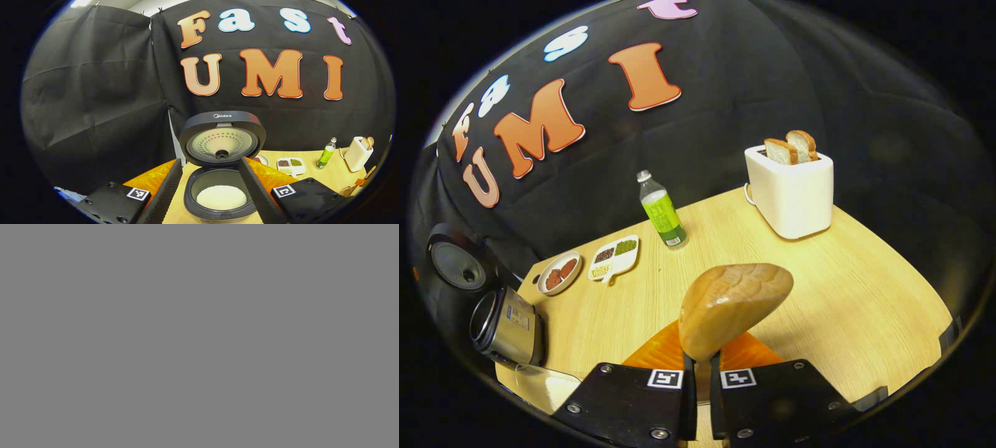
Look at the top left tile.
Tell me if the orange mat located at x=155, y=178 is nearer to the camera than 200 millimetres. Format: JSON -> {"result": true}
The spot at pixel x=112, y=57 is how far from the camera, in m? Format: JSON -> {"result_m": 0.607}
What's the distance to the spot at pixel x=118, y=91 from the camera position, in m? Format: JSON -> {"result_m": 0.681}
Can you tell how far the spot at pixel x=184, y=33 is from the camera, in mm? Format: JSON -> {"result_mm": 794}
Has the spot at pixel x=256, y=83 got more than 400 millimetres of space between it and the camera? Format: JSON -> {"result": true}
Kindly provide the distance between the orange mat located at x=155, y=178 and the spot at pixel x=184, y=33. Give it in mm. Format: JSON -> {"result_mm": 1043}
